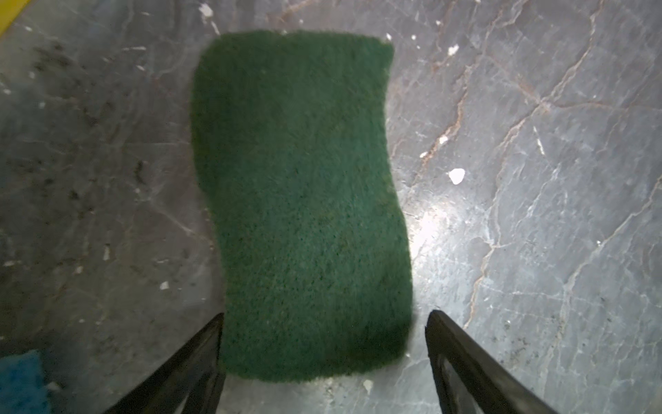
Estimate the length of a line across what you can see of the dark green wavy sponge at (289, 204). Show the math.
Actual span ≈ 8.0 cm
Opposite edges: (210, 211), (396, 196)
Span in pixels = sqrt((396 - 210)^2 + (211 - 196)^2) = 187 px
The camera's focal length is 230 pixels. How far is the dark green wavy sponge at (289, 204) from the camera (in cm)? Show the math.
Distance = focal length * actual span / span in pixels = 230 * 8.0 / 187 = 9.8 cm
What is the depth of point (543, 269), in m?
0.112
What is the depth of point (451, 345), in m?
0.078
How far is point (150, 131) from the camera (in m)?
0.095
